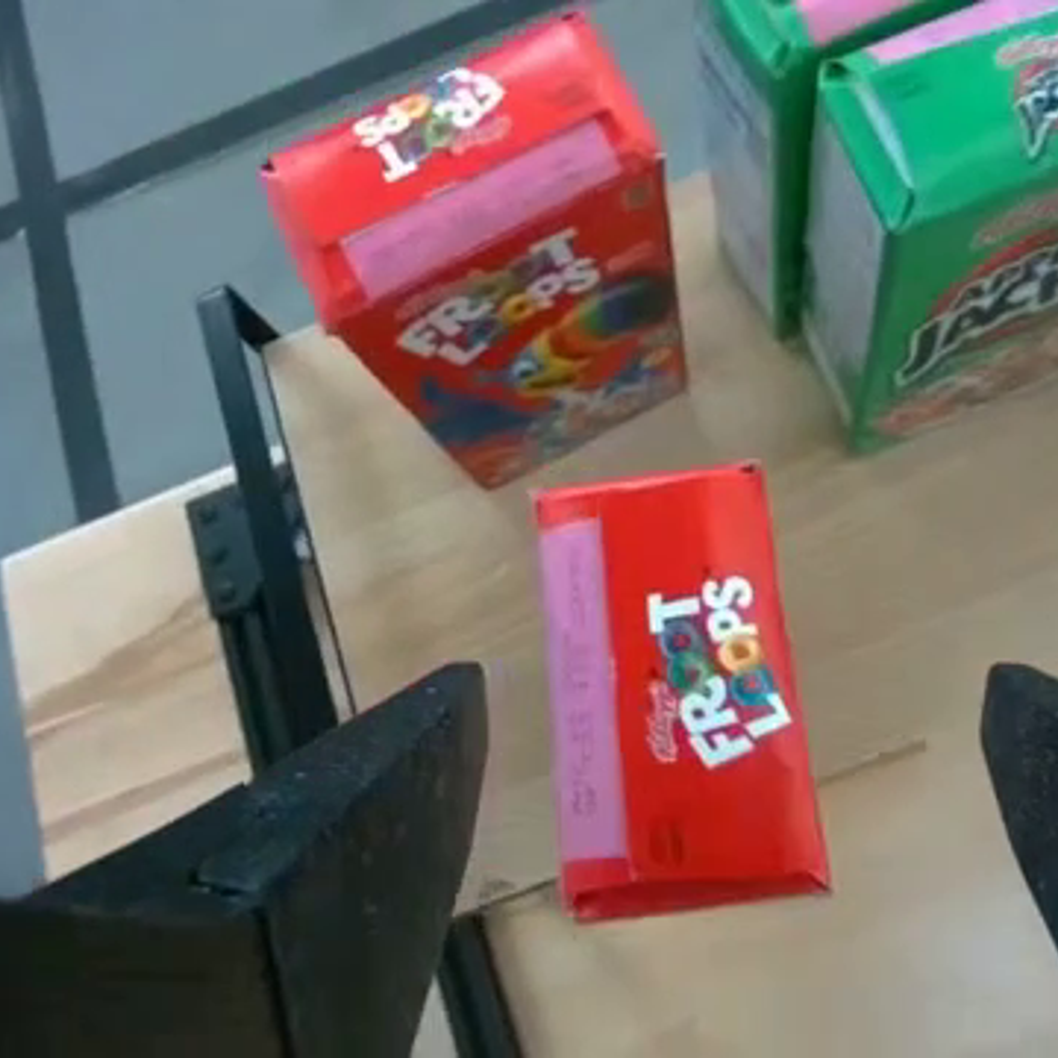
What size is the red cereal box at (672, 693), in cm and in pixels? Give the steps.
Physical size ~ 7.0 cm
Edge pixels: (645, 476), (699, 908)
Apparent size = sqrt((699 - 645)**2 + (908 - 476)**2) = 435 px
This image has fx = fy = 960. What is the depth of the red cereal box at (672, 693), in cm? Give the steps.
Depth = focal length * physical size / apparent size = 960 * 7.0 / 435 = 15.4 cm
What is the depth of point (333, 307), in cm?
18.2
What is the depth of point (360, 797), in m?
0.072
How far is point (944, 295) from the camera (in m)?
0.205
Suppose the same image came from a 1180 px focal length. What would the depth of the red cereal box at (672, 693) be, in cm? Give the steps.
Depth = focal length * physical size / apparent size = 1180 * 7.0 / 435 = 19.0 cm
